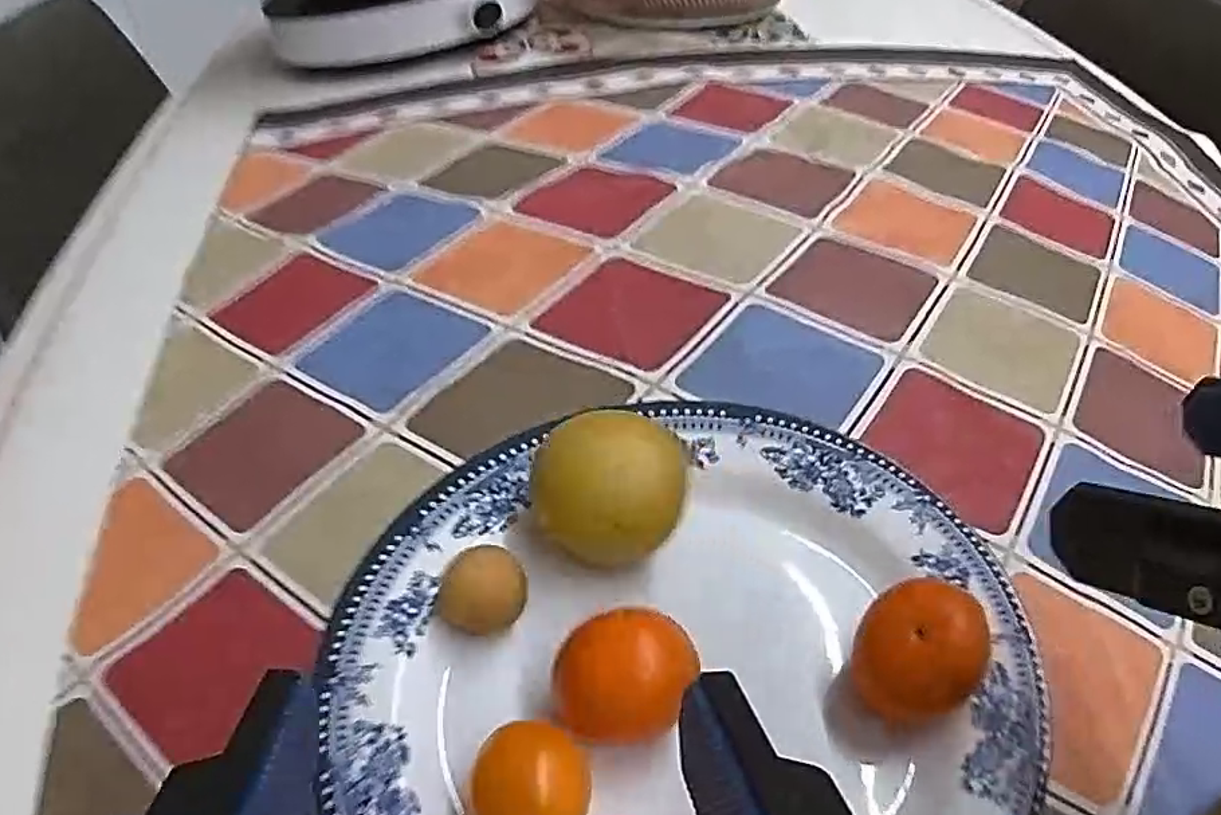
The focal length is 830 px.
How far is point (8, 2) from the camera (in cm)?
105.3
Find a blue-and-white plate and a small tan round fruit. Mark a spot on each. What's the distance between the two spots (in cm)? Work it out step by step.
Blue-and-white plate: pixel (801, 521), depth ~ 26.5 cm
Small tan round fruit: pixel (481, 588), depth ~ 24.4 cm
Gap in the image plane ~ 10.9 cm
Depth gap = 26.5 - 24.4 = 2.1 cm
Distance = sqrt(gap in the image plane**2 + depth gap**2) = sqrt(10.9**2 + 2.1**2) = 11.1 cm
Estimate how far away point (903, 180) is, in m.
0.418
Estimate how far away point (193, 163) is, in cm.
56.4
